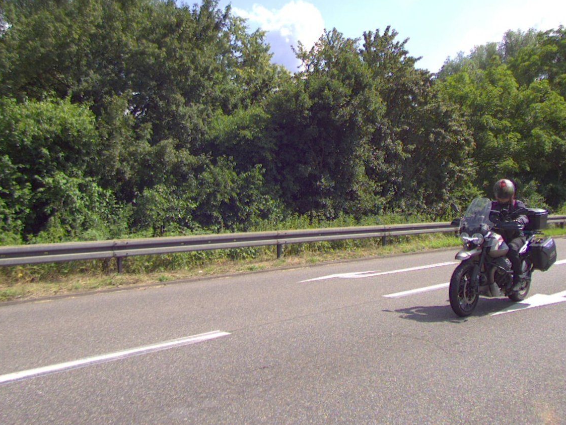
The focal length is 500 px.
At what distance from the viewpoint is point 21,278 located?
28.9 feet

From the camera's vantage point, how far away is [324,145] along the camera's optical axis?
17333 millimetres

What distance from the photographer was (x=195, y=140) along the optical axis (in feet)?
56.5

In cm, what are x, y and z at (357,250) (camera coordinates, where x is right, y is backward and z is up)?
(196, -1354, -98)

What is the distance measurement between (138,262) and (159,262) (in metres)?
0.51

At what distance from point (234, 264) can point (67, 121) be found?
553 cm

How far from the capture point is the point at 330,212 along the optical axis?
1751cm

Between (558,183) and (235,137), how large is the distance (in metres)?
23.8

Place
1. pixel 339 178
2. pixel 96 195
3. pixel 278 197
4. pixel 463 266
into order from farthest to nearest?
pixel 339 178
pixel 278 197
pixel 96 195
pixel 463 266

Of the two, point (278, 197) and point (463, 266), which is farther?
point (278, 197)

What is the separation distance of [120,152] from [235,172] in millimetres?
3916

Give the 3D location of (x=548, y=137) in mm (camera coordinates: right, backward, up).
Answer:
(14721, -28620, 4037)

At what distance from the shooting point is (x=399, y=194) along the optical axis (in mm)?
20639

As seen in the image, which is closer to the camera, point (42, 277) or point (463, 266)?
point (463, 266)

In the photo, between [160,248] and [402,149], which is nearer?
[160,248]

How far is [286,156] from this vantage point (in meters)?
16.8

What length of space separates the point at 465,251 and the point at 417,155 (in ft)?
55.9

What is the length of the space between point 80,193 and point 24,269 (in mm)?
3689

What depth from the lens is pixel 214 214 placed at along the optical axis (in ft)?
47.7

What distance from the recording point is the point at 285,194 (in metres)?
17.3

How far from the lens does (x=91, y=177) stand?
13.1m

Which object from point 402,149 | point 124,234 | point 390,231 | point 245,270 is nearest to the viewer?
point 245,270

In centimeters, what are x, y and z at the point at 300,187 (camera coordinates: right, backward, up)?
(58, -1727, 84)
